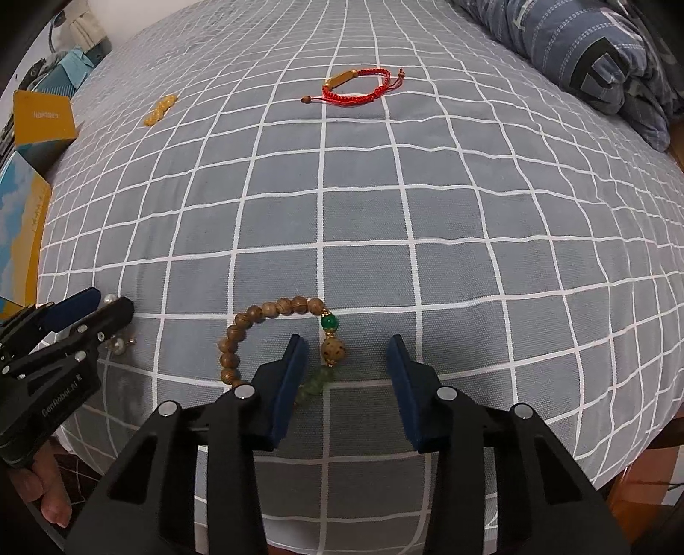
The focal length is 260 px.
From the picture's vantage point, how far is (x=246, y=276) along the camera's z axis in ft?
0.442

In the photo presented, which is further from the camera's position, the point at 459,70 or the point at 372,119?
the point at 459,70

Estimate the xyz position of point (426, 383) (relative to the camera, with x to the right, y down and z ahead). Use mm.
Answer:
(27, 37, 84)

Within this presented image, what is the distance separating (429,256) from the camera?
0.137m

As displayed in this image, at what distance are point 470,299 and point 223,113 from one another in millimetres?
250

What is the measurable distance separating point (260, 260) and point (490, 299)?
0.414 feet

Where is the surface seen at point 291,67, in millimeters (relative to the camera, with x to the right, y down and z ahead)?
(-63, -232, 216)

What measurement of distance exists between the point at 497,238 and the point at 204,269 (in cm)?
17.4

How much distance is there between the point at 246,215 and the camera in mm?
148

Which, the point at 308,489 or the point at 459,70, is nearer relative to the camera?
the point at 308,489

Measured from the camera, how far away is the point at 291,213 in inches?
5.80

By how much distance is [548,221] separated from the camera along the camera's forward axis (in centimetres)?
13.9

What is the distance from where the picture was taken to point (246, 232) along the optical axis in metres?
0.144

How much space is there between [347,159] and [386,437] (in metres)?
0.162

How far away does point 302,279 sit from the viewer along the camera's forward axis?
134mm

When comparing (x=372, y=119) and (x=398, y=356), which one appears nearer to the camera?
(x=398, y=356)

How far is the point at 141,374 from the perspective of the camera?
11.1 cm
